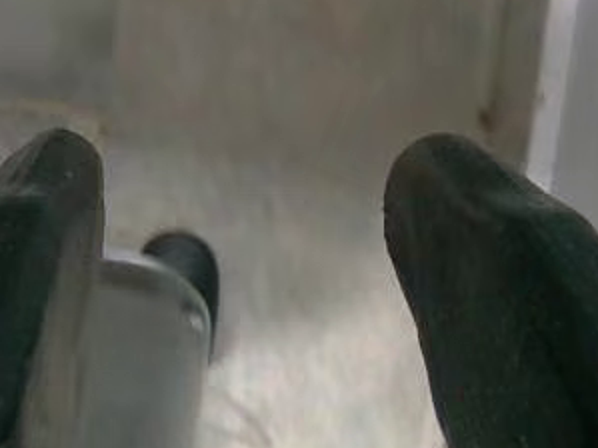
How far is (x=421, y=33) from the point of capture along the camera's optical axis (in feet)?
2.103

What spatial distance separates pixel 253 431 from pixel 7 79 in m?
0.337

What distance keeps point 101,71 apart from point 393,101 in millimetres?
229

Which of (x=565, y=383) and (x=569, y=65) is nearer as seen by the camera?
(x=565, y=383)

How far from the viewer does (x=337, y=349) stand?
26.12 inches

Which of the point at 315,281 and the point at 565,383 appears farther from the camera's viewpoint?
the point at 315,281

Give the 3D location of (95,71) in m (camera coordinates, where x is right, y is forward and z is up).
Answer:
(-0.159, 0.615, 0.119)

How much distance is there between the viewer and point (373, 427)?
67.4 cm

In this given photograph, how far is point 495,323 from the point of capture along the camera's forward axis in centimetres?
7.5

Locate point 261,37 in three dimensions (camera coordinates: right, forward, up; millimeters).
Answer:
(-30, 627, 146)

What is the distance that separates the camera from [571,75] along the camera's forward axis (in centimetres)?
56.0

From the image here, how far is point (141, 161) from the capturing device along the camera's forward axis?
0.628m

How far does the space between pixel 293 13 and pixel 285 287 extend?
21.4 centimetres

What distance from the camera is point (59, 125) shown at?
2.024 ft

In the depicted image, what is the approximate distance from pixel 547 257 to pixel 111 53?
0.582m

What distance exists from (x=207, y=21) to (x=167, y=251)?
181mm

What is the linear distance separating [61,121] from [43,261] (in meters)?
0.579

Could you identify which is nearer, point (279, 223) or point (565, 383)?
point (565, 383)

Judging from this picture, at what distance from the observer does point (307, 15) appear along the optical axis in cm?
62.9

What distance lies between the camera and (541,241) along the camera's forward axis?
75 mm

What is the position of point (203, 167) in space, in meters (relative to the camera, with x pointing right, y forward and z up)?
(-0.075, 0.634, 0.045)
